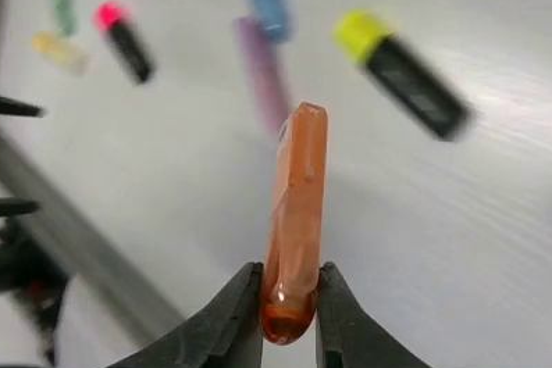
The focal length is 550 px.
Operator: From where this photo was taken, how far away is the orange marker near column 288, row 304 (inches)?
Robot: 4.9 in.
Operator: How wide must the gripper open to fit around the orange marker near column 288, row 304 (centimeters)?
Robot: 1.3 cm.
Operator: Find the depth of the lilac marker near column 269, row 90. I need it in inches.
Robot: 16.2 in.
